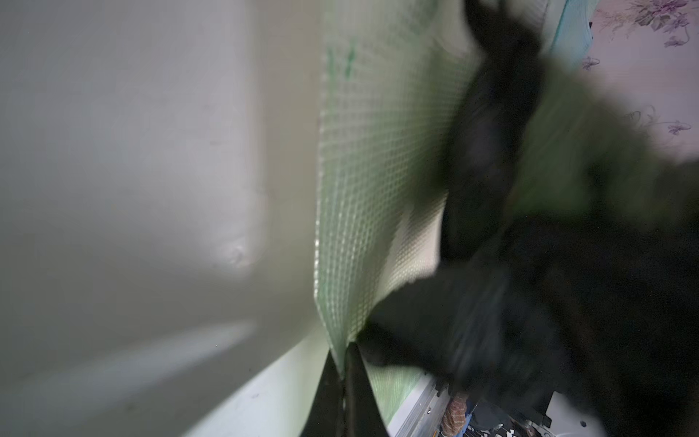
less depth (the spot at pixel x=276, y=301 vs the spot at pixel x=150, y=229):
spot at pixel x=150, y=229
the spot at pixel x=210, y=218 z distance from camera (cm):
5.4
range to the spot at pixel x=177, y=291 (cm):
5.6
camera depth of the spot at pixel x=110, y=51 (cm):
3.6
